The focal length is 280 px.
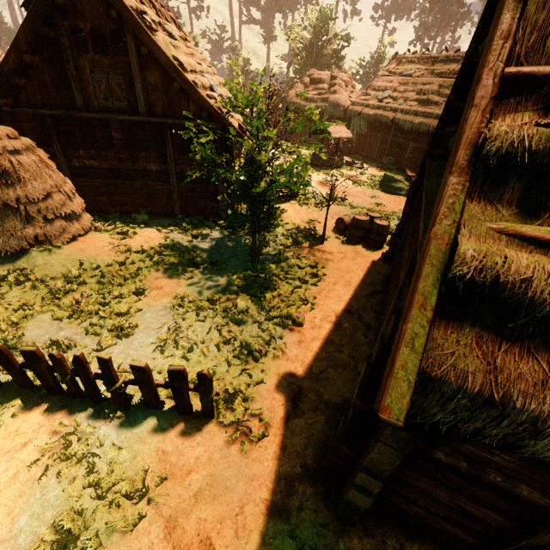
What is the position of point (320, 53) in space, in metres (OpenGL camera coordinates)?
(6.37, 30.65, -38.09)

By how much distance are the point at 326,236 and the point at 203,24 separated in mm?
97384

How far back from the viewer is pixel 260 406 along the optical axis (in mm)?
5293

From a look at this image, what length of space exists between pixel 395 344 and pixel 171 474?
4.21 m

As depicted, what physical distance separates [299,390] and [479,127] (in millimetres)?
5052

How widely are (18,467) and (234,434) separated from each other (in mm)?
3280

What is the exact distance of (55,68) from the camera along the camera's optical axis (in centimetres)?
911

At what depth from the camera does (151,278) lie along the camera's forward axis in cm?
845

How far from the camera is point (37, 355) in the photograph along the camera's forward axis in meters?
4.54

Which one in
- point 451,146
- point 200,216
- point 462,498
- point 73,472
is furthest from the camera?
point 200,216

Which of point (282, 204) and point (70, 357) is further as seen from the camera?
point (282, 204)

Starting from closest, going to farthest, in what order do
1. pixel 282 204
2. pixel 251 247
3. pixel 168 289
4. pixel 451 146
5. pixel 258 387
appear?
1. pixel 451 146
2. pixel 258 387
3. pixel 168 289
4. pixel 251 247
5. pixel 282 204

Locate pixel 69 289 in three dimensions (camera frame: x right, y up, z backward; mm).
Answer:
(-5607, -386, -7492)

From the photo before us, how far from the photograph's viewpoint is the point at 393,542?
12.6 ft

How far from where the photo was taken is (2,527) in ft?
12.1

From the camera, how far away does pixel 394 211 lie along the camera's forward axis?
1448 centimetres

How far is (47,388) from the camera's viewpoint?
507 cm

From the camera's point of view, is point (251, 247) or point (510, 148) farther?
point (251, 247)

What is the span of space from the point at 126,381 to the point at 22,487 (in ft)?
6.02

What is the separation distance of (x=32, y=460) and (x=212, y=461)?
280cm

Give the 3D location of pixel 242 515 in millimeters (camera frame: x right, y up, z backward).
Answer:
(-464, -3461, -3963)

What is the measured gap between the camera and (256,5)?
2173 inches

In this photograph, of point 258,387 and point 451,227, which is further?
point 258,387
